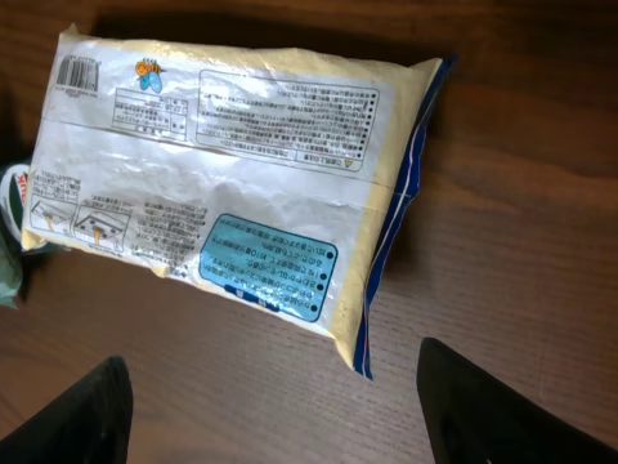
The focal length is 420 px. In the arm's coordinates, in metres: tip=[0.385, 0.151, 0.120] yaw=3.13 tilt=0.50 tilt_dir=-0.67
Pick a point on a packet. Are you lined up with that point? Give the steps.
Packet: pixel (228, 156)
Where the gripper would land: (341, 297)
Offset right in the image ≈ -0.056 m
Offset up in the image ≈ 0.055 m
Image right, in the arm's axes = (cos(yaw), sin(yaw)) = (cos(3.13), sin(3.13)) = (-1.000, 0.012)
Image up, in the arm's axes = (-sin(yaw), cos(yaw)) = (-0.012, -1.000)
Move = offset right · image right + offset up · image up = -0.056 · (-1.000, 0.012) + 0.055 · (-0.012, -1.000) = (0.055, -0.056) m
New position = tip + move = (0.385, 0.151) + (0.055, -0.056) = (0.440, 0.095) m
Length of the move = √(0.055² + (-0.056)²) = 0.078 m
Lined up (within 0.02 m)? 0.078 ≥ 0.02, so no
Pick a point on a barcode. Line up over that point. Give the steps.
Barcode: pixel (79, 66)
Where the gripper would land: (341, 297)
Offset right in the image ≈ -0.129 m
Offset up in the image ≈ 0.100 m
Image right, in the arm's axes = (cos(yaw), sin(yaw)) = (cos(3.13), sin(3.13)) = (-1.000, 0.012)
Image up, in the arm's axes = (-sin(yaw), cos(yaw)) = (-0.012, -1.000)
Move = offset right · image right + offset up · image up = -0.129 · (-1.000, 0.012) + 0.100 · (-0.012, -1.000) = (0.128, -0.102) m
New position = tip + move = (0.385, 0.151) + (0.128, -0.102) = (0.513, 0.049) m
Length of the move = √(0.128² + (-0.102)²) = 0.164 m
Lined up already (within 0.02 m)? 0.164 ≥ 0.02, so no
